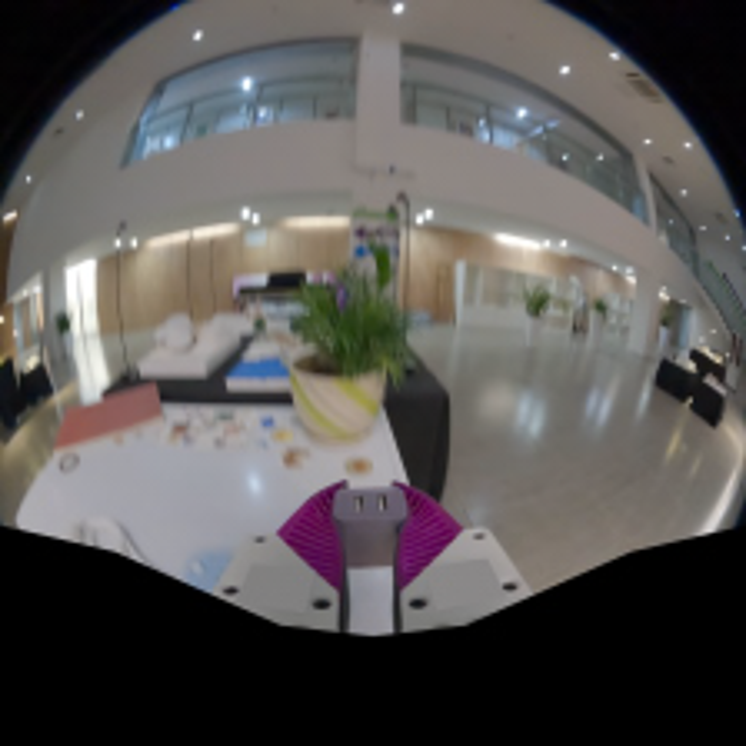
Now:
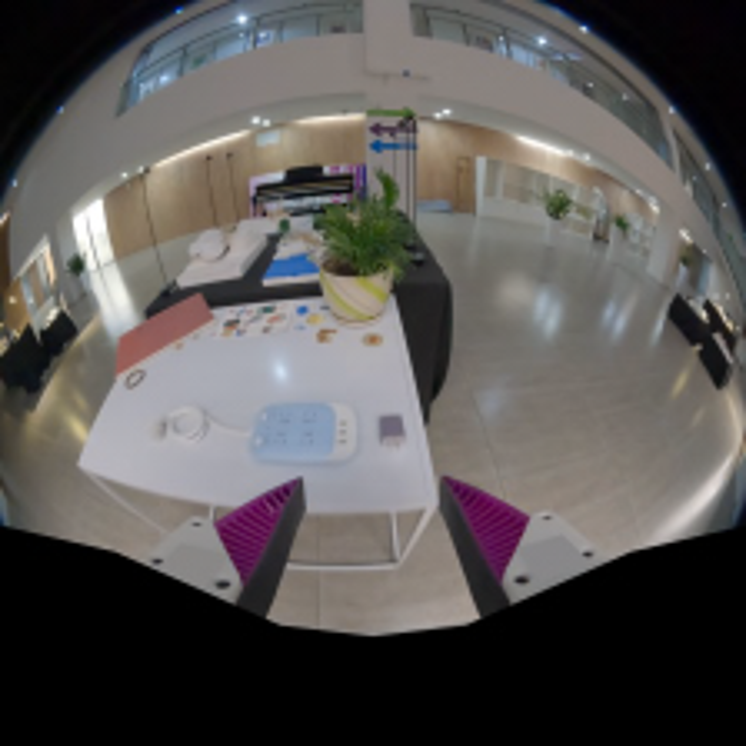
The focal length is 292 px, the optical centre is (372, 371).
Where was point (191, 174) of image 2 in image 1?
[180, 264]
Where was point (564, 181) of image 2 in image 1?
[541, 277]
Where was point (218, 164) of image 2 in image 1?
[205, 260]
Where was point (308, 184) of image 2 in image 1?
[290, 290]
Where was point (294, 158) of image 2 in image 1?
[279, 261]
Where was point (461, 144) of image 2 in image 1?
[441, 251]
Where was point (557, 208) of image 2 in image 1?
[537, 304]
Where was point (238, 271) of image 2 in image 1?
[202, 368]
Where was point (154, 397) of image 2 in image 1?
[83, 493]
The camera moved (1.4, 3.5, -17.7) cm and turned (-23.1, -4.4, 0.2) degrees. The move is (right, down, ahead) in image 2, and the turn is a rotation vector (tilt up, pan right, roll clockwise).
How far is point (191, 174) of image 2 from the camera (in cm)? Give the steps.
Match in image 1: (180, 264)
Lens distortion: too large to triangulate
Depth ≈ 375.7 cm
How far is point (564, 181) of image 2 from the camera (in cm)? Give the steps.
Match in image 1: (541, 277)
Lens distortion: too large to triangulate
Depth ≈ 399.2 cm
